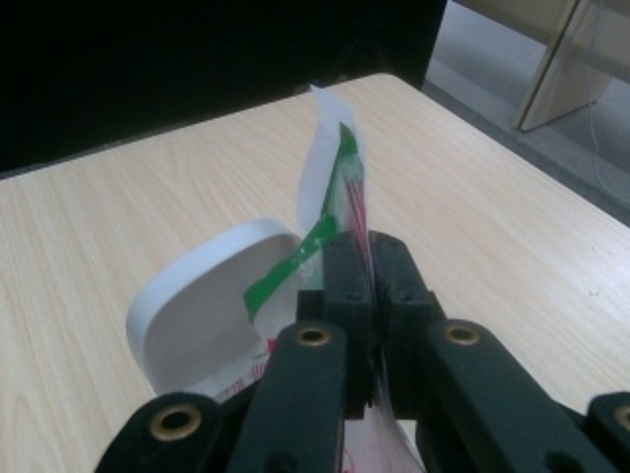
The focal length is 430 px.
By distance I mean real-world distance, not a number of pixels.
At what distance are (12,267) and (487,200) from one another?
44.2 centimetres

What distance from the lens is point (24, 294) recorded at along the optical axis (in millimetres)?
334

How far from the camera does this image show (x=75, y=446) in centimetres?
26.4

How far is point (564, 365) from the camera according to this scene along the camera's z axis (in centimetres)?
32.1

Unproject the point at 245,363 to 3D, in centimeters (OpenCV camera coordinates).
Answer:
(-3.1, 5.7, 19.2)

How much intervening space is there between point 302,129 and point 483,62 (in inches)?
78.97

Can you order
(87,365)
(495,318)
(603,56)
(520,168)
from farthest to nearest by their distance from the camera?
(603,56) > (520,168) > (495,318) > (87,365)

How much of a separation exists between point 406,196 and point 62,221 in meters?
0.327

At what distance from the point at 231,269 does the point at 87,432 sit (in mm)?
202

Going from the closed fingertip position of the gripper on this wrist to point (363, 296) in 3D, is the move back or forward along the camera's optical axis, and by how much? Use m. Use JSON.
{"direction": "back", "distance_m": 0.030}

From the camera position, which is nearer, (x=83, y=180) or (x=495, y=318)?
(x=495, y=318)

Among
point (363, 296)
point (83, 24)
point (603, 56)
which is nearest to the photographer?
point (363, 296)

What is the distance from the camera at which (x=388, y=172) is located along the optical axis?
46.4 cm

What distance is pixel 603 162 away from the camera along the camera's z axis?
163.8cm

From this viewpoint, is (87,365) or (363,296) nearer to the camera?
(363,296)

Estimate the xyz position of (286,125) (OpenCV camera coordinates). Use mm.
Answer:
(-34, -133, 512)

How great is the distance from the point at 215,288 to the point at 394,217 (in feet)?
0.965

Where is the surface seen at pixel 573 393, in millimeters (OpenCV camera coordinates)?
(188, 114, 306)

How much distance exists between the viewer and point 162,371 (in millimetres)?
153

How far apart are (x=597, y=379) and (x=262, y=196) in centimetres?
32.0

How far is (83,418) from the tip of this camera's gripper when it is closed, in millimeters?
253

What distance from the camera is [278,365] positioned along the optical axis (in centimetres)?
6.3

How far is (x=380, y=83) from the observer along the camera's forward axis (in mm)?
595

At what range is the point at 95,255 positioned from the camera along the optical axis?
1.194 feet

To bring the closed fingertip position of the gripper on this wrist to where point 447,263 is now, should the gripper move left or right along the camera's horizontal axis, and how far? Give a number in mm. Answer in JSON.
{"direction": "right", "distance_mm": 109}

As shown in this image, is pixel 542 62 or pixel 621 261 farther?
pixel 542 62

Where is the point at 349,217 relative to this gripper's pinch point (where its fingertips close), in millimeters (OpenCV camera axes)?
(-1, -12, 6)
